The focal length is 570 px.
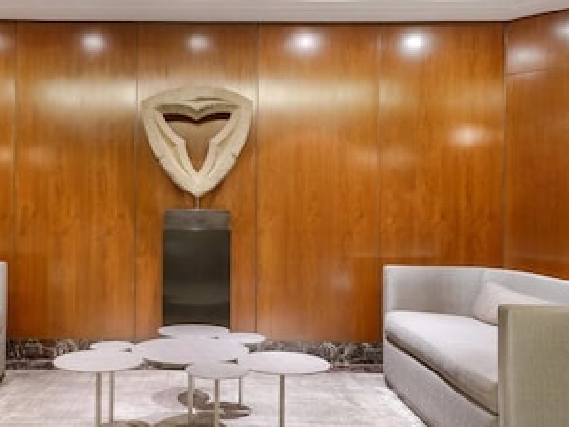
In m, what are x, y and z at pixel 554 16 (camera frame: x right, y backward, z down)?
(2.09, -4.88, -1.57)

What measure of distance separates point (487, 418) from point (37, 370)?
3.31 meters

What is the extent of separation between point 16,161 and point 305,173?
2474 mm

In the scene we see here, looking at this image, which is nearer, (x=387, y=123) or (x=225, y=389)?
(x=225, y=389)

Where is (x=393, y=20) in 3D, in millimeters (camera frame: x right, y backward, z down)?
(882, -4948, -1626)

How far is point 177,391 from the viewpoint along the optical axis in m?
4.06

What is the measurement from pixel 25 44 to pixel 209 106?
167 centimetres

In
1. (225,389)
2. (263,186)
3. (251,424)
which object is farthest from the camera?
(263,186)

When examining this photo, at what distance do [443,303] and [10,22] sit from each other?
4.22m

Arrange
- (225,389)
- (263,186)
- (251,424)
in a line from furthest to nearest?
(263,186)
(225,389)
(251,424)

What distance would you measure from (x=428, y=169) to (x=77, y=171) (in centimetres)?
299

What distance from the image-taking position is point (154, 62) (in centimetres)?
476

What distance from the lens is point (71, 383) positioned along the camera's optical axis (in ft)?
13.6

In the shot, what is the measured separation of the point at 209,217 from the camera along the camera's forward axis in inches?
186

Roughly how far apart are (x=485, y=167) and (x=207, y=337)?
2.84m

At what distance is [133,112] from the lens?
4.76m

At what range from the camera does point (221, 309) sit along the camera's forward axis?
477 cm

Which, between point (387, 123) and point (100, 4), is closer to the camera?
point (100, 4)

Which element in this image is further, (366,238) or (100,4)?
(366,238)

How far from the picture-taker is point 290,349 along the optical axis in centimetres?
498

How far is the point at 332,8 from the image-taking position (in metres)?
4.55

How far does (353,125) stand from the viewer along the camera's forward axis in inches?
198

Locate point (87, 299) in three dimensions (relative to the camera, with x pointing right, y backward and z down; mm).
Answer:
(-1692, -4735, 736)
